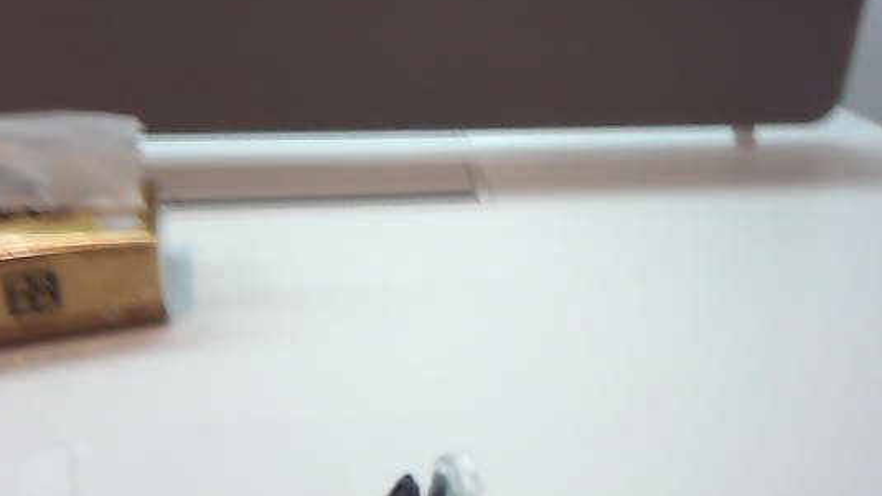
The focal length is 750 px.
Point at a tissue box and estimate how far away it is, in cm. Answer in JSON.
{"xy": [50, 272], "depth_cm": 41.7}
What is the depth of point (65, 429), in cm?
36.6
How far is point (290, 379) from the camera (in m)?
0.409
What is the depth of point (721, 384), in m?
0.419
